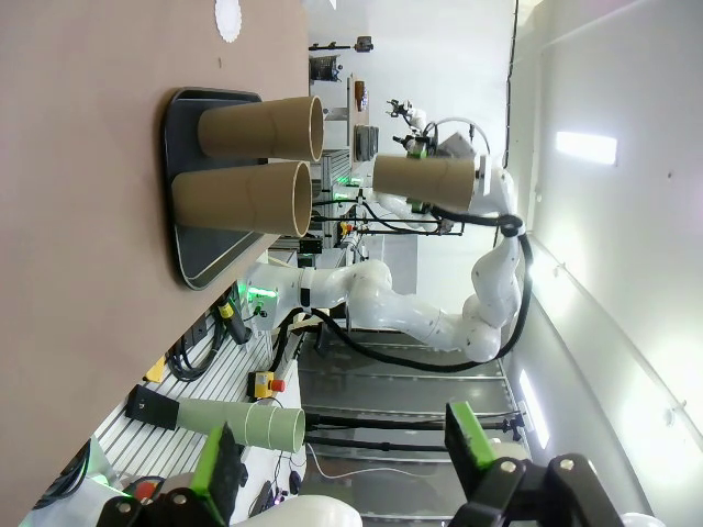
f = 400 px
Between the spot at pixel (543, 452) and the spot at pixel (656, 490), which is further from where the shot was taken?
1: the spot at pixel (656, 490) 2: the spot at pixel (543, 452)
2: the spot at pixel (543, 452)
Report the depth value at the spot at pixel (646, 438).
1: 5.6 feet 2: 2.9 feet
1: 5.6 feet
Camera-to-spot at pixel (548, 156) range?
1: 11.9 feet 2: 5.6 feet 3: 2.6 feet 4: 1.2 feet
1: 11.9 feet
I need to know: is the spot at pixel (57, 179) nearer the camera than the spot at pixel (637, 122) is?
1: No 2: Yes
2: Yes
